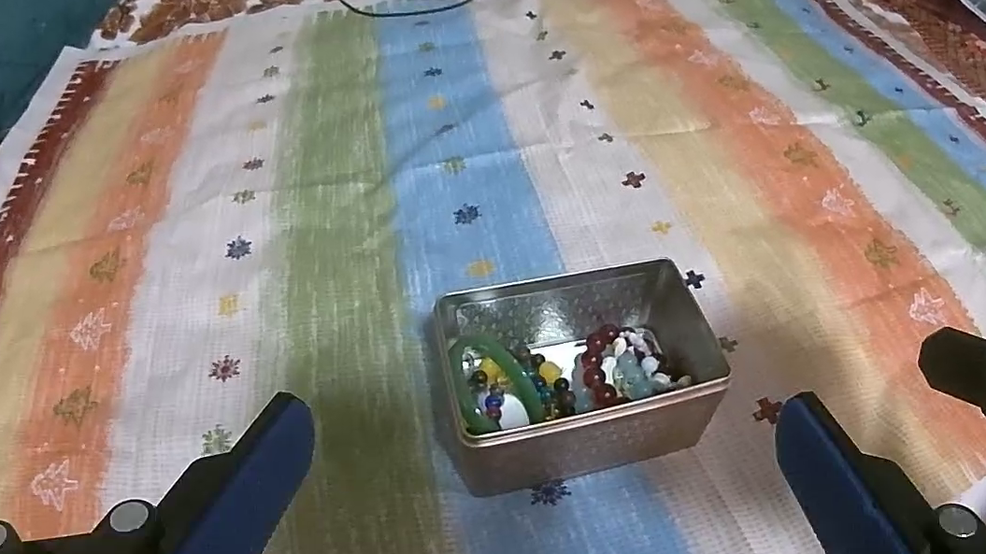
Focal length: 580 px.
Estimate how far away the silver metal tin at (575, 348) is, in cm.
32.4
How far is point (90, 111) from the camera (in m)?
0.556
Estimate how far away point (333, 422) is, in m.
0.309
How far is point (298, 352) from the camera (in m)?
0.345
